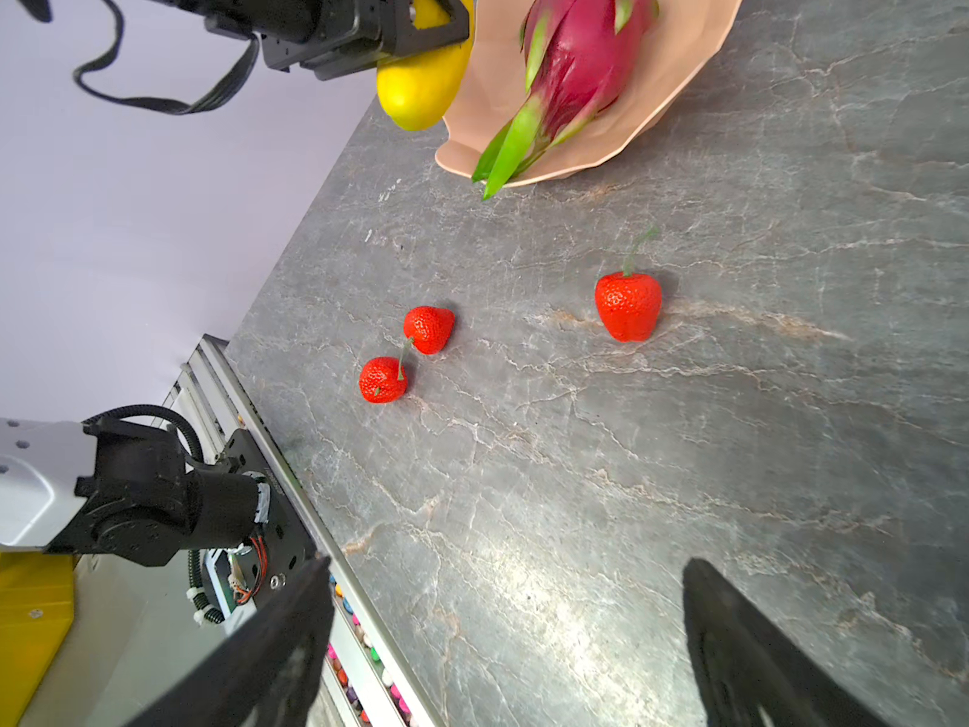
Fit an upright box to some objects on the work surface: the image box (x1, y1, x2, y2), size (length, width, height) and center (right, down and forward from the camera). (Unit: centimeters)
red strawberry: [595, 228, 662, 342]; [5.3, 3.6, 3.6]; [9.4, -4.2, 25.3] cm
red strawberry: [403, 306, 455, 355]; [3.5, 2.7, 3.4]; [-4.4, -2.6, 34.3] cm

